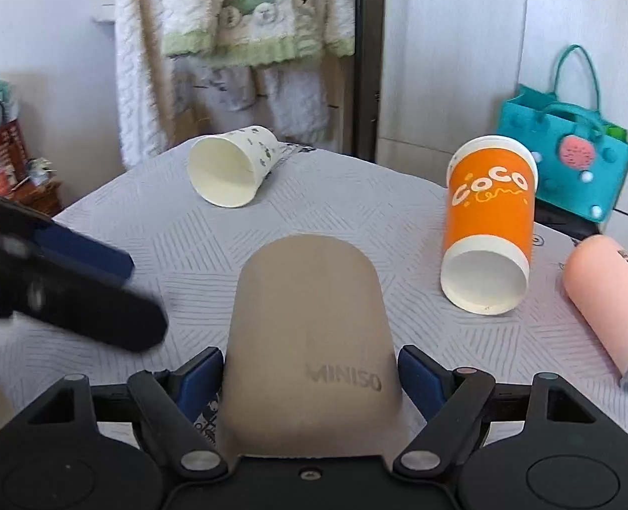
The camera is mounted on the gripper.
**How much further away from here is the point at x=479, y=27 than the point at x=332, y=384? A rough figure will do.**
About 61 centimetres

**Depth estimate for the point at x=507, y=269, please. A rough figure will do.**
About 21 centimetres

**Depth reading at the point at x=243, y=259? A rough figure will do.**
About 28 centimetres

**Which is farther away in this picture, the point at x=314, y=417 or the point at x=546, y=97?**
The point at x=546, y=97

